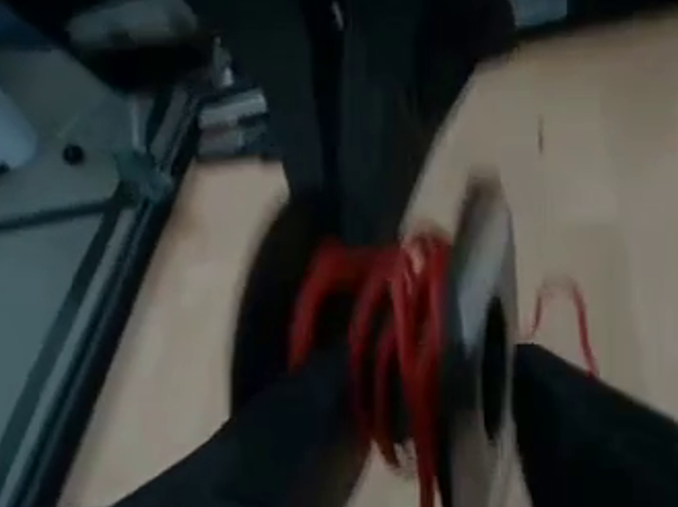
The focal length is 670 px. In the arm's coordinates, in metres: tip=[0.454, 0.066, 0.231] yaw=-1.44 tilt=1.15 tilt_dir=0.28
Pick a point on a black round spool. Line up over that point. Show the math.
Black round spool: at (477, 446)
Where the gripper would land: (434, 375)
Error right in the image ≈ 0.005 m
Error up in the image ≈ -0.013 m
Image right, in the arm's axes = (cos(yaw), sin(yaw)) = (cos(-1.44), sin(-1.44)) = (0.130, -0.991)
Image up, in the arm's axes = (-sin(yaw), cos(yaw)) = (0.991, 0.130)
Move = error right * image right + error up * image up = 0.005 * (0.130, -0.991) + (-0.013) * (0.991, 0.130) = (-0.012, -0.007) m
Target = tip + move = (0.454, 0.066) + (-0.012, -0.007) = (0.442, 0.059) m
Length of the move = sqrt((-0.012)^2 + (-0.007)^2) = 0.014 m
Already lined up (within 0.02 m)? 0.014 < 0.02, so yes
